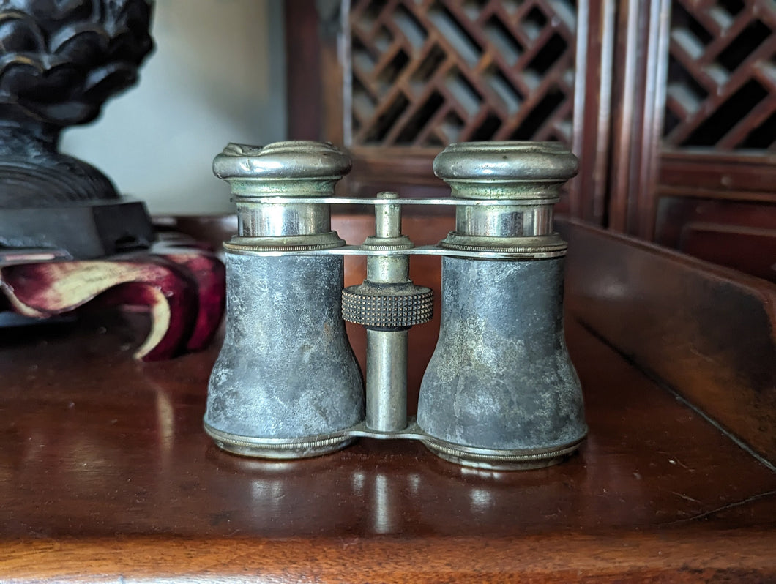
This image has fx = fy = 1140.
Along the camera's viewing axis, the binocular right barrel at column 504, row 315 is 30.8 centimetres out.
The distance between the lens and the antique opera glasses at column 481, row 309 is 31.0 centimetres.
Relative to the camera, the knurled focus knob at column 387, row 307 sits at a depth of 31.2 centimetres.
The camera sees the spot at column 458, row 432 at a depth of 30.9 centimetres.
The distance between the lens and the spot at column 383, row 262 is 32.1 centimetres.
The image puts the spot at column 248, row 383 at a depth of 31.8 centimetres.
